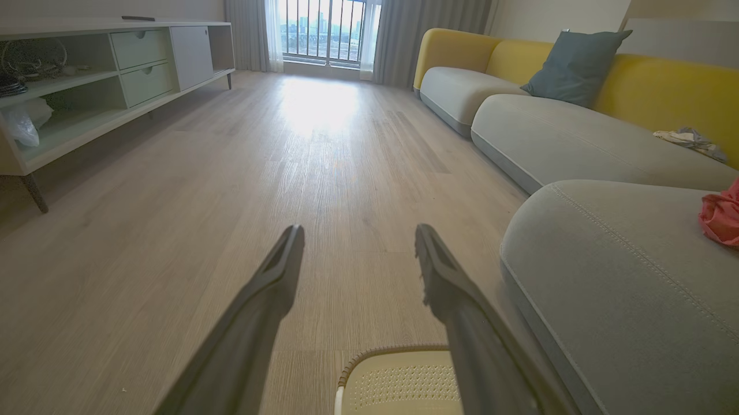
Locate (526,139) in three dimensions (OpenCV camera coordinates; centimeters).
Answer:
(72.0, -26.9, 127.2)

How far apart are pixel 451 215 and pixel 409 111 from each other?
1.570m

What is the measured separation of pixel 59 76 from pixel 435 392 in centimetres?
143.8

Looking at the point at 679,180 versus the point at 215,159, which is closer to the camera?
the point at 679,180

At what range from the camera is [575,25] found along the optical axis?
2095 millimetres

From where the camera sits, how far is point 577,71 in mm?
1539

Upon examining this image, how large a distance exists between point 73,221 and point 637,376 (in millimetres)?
1366

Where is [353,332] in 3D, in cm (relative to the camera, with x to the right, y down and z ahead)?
(-3.1, 29.4, 62.2)

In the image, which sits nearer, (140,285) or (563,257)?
(563,257)

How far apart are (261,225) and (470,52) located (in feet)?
8.638

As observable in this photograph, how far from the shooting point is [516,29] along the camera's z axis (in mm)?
2805

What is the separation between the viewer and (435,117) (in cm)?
234.7

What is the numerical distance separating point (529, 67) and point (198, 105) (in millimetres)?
2383

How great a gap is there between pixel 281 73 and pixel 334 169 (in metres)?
2.521

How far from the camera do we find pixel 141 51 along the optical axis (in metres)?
1.181

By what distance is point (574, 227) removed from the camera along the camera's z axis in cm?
52.8

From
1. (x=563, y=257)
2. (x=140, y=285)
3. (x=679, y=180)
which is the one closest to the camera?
(x=563, y=257)

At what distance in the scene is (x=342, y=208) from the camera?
3.404 ft

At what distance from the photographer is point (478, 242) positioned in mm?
967

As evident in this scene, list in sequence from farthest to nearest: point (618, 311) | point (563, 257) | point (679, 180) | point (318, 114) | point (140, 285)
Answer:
point (318, 114)
point (679, 180)
point (140, 285)
point (563, 257)
point (618, 311)

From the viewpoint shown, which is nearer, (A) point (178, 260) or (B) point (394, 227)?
(A) point (178, 260)

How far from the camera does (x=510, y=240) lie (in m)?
0.698

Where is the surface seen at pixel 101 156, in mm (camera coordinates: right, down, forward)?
(-1133, -183, 1173)
